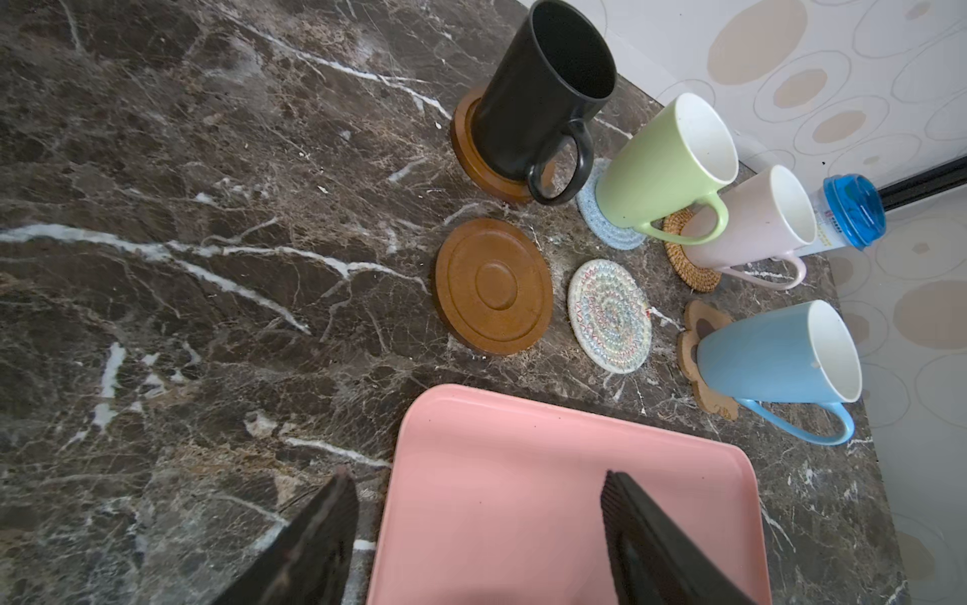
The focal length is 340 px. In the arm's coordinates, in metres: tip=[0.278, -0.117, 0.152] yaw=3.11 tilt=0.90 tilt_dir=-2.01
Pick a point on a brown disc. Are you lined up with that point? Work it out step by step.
Brown disc: pixel (491, 276)
Going straight down, the gripper lands at: (378, 457)
Offset right in the picture ≈ 0.077 m
Offset up in the picture ≈ 0.127 m
Picture right, in the arm's axes = (cos(yaw), sin(yaw)) = (cos(3.11), sin(3.11)) = (-1.000, 0.032)
Picture up, in the arm's axes = (-sin(yaw), cos(yaw)) = (-0.032, -1.000)
Move = offset right × picture right + offset up × picture up = 0.077 × (-1.000, 0.032) + 0.127 × (-0.032, -1.000) = (-0.081, -0.125) m
Target = tip + move = (0.278, -0.117) + (-0.081, -0.125) = (0.197, -0.242) m
Distance to move = √((-0.081)² + (-0.125)²) = 0.149 m
Lined up (within 0.02 m)? 0.149 ≥ 0.02, so no
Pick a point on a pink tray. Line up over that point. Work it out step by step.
Pink tray: pixel (491, 532)
Going straight down, the gripper lands at: (378, 457)
Offset right in the picture ≈ 0.081 m
Offset up in the picture ≈ -0.046 m
Picture right, in the arm's axes = (cos(yaw), sin(yaw)) = (cos(3.11), sin(3.11)) = (-1.000, 0.032)
Picture up, in the arm's axes = (-sin(yaw), cos(yaw)) = (-0.032, -1.000)
Move = offset right × picture right + offset up × picture up = 0.081 × (-1.000, 0.032) + (-0.046) × (-0.032, -1.000) = (-0.080, 0.049) m
Target = tip + move = (0.278, -0.117) + (-0.080, 0.049) = (0.198, -0.068) m
Distance to move = √((-0.080)² + 0.049²) = 0.094 m
Already lined up (within 0.02 m)? 0.094 ≥ 0.02, so no
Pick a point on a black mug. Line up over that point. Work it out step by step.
Black mug: pixel (552, 84)
Going straight down, the gripper lands at: (378, 457)
Offset right in the picture ≈ 0.074 m
Offset up in the picture ≈ 0.223 m
Picture right, in the arm's axes = (cos(yaw), sin(yaw)) = (cos(3.11), sin(3.11)) = (-1.000, 0.032)
Picture up, in the arm's axes = (-sin(yaw), cos(yaw)) = (-0.032, -1.000)
Move = offset right × picture right + offset up × picture up = 0.074 × (-1.000, 0.032) + 0.223 × (-0.032, -1.000) = (-0.081, -0.221) m
Target = tip + move = (0.278, -0.117) + (-0.081, -0.221) = (0.197, -0.338) m
Distance to move = √((-0.081)² + (-0.221)²) = 0.235 m
Already lined up (within 0.02 m)? 0.235 ≥ 0.02, so no
